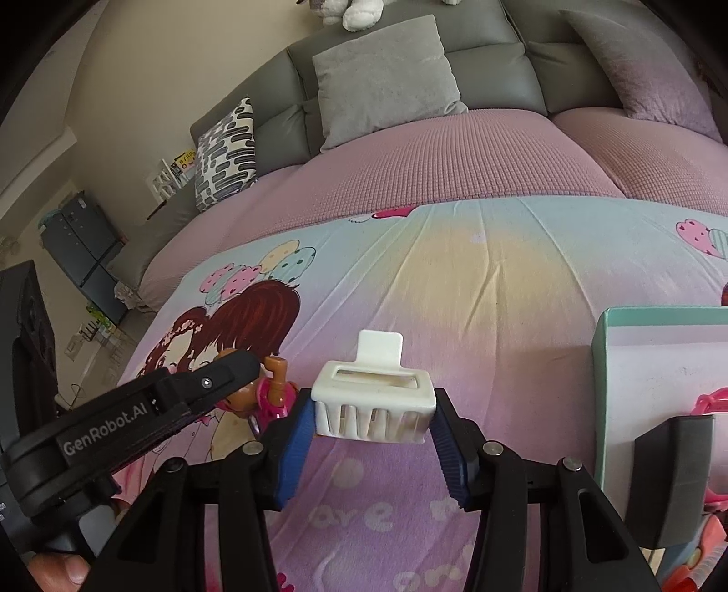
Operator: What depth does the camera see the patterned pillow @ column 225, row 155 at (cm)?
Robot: 79.4 centimetres.
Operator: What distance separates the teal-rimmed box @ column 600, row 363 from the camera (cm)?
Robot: 9.6 centimetres.
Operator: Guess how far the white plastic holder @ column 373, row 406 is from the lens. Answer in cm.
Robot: 10.7 centimetres.
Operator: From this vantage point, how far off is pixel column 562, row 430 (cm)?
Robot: 10.5 centimetres.
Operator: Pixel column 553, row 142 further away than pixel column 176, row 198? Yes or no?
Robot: No.
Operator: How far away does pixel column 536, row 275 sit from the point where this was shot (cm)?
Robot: 16.2 centimetres.
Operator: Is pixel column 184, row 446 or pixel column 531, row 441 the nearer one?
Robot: Pixel column 531, row 441.
